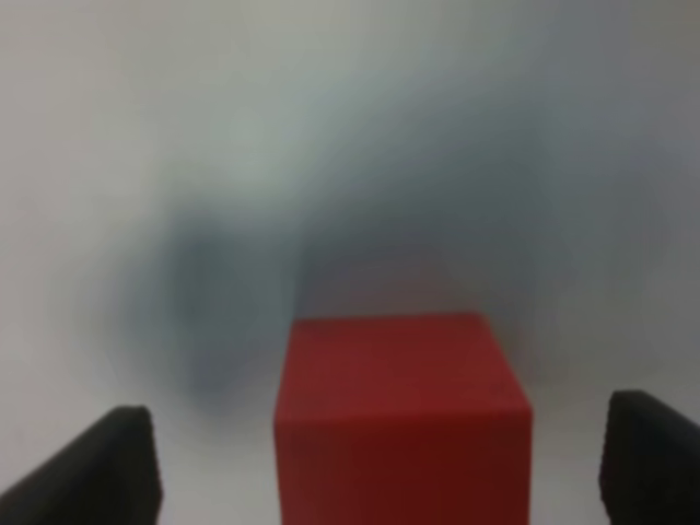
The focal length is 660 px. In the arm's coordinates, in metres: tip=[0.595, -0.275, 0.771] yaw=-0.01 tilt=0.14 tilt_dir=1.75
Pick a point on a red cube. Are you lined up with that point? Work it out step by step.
Red cube: at (399, 420)
Spot straight below the gripper: (373, 435)
Gap right in the picture ≈ 0.004 m
Gap up in the picture ≈ 0.011 m
Picture right, in the arm's axes = (cos(yaw), sin(yaw)) = (cos(-0.01), sin(-0.01)) = (1.000, -0.010)
Picture up, in the arm's axes = (-sin(yaw), cos(yaw)) = (0.010, 1.000)
Move = gap right · picture right + gap up · picture up = 0.004 · (1.000, -0.010) + 0.011 · (0.010, 1.000) = (0.004, 0.011) m
New position = tip + move = (0.595, -0.275) + (0.004, 0.011) = (0.599, -0.264) m
Distance to move = √(0.004² + 0.011²) = 0.012 m
Lined up (within 0.02 m)? 0.012 < 0.02, so yes
